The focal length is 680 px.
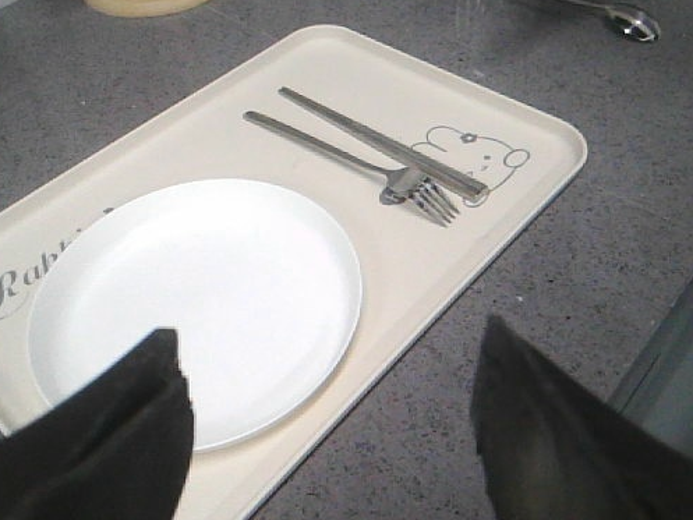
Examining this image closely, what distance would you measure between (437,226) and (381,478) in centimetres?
16.2

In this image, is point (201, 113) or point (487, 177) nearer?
point (487, 177)

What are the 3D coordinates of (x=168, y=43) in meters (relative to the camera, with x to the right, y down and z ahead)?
(-0.159, -0.193, 0.602)

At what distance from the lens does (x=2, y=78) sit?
587mm

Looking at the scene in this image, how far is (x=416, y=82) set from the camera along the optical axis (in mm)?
526

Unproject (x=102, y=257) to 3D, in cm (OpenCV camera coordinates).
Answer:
(-15.0, -0.2, 42.2)

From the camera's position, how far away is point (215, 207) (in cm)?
44.8

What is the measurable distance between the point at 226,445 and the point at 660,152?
12.95 inches

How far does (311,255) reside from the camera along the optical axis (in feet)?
1.369

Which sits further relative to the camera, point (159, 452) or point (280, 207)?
point (280, 207)

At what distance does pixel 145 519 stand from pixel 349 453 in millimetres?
249

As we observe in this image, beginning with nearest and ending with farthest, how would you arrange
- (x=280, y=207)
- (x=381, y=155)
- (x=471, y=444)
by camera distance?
(x=471, y=444) → (x=280, y=207) → (x=381, y=155)

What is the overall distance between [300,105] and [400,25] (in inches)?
5.28

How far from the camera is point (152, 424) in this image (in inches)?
3.68

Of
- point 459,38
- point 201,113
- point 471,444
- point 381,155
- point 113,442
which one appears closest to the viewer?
point 113,442

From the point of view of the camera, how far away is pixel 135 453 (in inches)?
3.48

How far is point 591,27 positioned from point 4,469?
0.577m

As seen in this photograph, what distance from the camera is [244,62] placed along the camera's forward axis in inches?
22.50

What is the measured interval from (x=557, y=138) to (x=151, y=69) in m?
0.340

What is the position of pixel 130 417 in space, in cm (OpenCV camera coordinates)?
(-2.8, 2.0, 8.9)

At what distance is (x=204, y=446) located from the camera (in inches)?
13.03

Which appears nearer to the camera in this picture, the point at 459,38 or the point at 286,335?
the point at 286,335

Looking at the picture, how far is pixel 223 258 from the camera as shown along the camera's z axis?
42.2 centimetres
